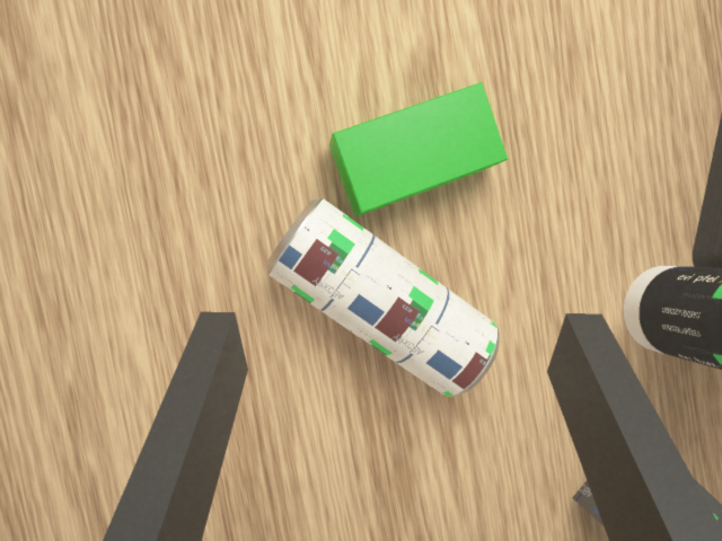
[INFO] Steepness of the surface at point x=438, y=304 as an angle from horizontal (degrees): 32
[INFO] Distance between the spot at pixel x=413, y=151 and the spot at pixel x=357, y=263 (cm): 7.4
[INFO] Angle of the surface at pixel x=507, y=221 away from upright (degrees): 90
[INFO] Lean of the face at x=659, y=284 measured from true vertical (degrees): 0
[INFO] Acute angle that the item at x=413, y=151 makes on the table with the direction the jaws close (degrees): 20
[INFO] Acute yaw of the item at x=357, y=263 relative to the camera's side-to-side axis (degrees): 35
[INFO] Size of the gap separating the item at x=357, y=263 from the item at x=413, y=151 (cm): 0.5
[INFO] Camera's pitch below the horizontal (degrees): 83
